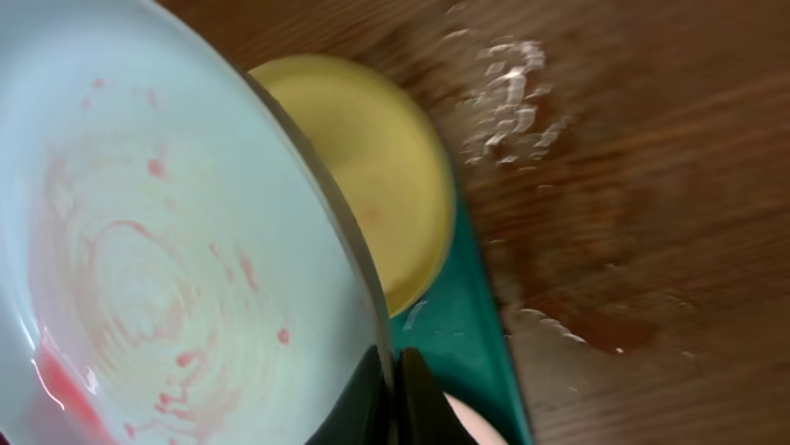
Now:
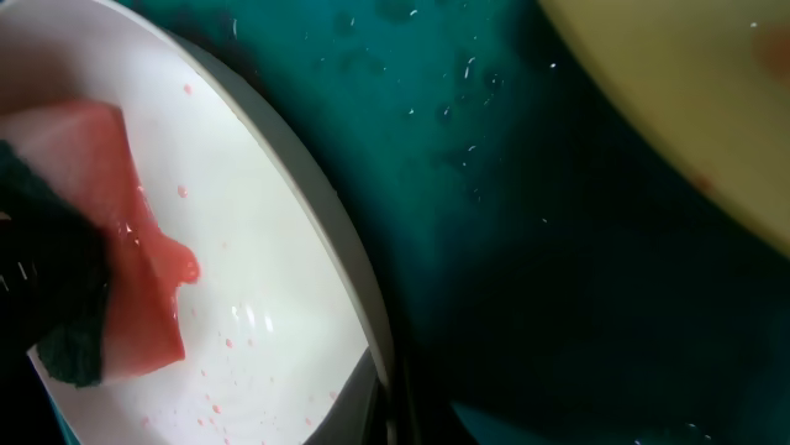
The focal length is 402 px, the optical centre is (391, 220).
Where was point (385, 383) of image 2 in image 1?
on the gripper
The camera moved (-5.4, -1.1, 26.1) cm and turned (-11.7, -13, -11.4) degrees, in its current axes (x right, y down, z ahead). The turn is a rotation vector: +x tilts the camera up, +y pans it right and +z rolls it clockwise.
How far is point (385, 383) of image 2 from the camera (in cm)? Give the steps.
Same point in image 1: it moves with the camera, so can't triangulate
Depth by eye ≈ 7.8 cm
